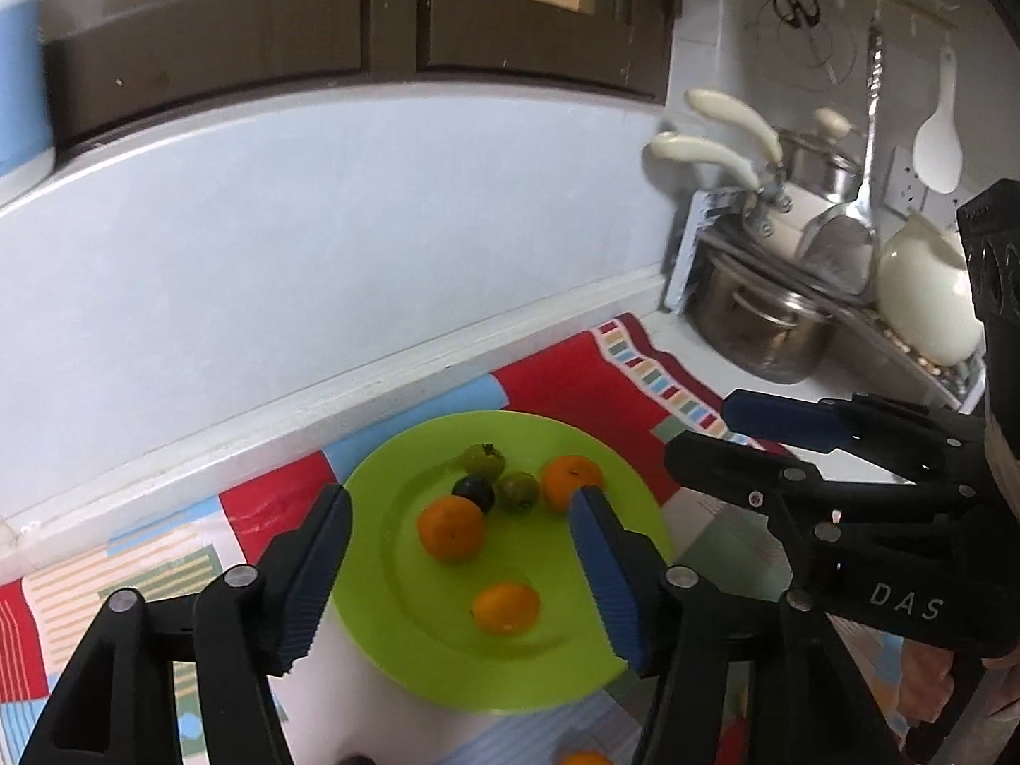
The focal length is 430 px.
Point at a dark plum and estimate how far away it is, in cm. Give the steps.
Position in the image: (471, 491)
Opposite edges: (458, 479), (495, 501)
Size in the image = √((495 - 458)² + (501 - 479)²) = 43 px
Actual size ≈ 2.8 cm
Distance from the camera = focal length × actual size / size in the image = 430 × 2.8 / 43 = 28.0 cm
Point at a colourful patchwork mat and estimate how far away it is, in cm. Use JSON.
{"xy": [608, 376], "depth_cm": 39.8}
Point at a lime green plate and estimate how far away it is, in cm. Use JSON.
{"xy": [535, 673], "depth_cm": 19.1}
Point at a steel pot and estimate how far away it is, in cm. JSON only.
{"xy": [759, 325], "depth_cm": 38.2}
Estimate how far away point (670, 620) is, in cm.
6.6
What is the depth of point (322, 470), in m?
0.294
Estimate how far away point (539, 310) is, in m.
0.394
